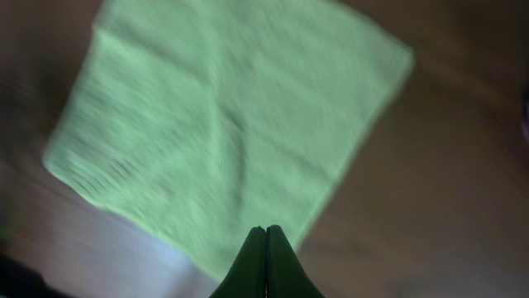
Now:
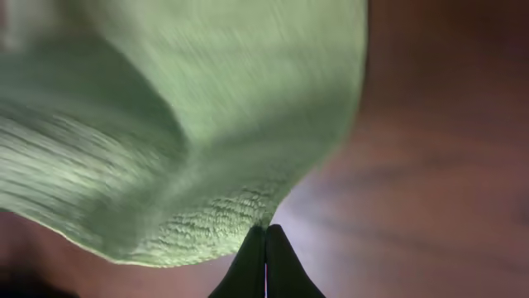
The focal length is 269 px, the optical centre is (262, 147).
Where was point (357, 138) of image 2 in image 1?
[321, 222]
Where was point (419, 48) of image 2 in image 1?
[370, 185]
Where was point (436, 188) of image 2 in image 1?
[354, 263]
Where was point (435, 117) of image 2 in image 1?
[366, 224]
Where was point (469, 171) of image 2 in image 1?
[373, 258]
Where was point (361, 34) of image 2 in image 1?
[344, 166]
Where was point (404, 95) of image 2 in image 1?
[355, 207]
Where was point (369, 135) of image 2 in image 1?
[328, 222]
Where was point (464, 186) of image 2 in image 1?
[368, 266]
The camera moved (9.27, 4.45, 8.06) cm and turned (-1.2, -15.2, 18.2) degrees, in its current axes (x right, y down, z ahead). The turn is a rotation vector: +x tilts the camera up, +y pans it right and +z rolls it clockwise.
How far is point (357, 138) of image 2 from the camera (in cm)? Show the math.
In image 1: (321, 222)
Lens distortion: small
Without the rotation = (321, 222) rotated by (1.2, 15.2, -18.2) degrees = (424, 188)
Disparity in x = 424 - 357 = 67 px
Pixels from centre = 424 - 262 = 162 px
Depth = (focal length × move right - pixels from centre × move ahead) / disparity = (269 × 9.27 - 162 × 8.06) / 67 = (2493.63 - 1305.72) / 67 = 1187.91 / 67 = 17.7 cm
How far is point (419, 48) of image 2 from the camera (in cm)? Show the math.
In image 1: (370, 185)
Lens distortion: small
Without the rotation = (370, 185) rotated by (1.2, 15.2, -18.2) degrees = (471, 131)
Disparity in y = 131 - 48 = 83 px
Pixels from centre = 131 - 147 = -16 px
Depth = (focal length × move down - pixels from centre × move ahead) / disparity = (269 × 4.45 - (-16) × 8.06) / 83 = (1197.05 - (-128.96)) / 83 = 1326.01 / 83 = 16.0 cm
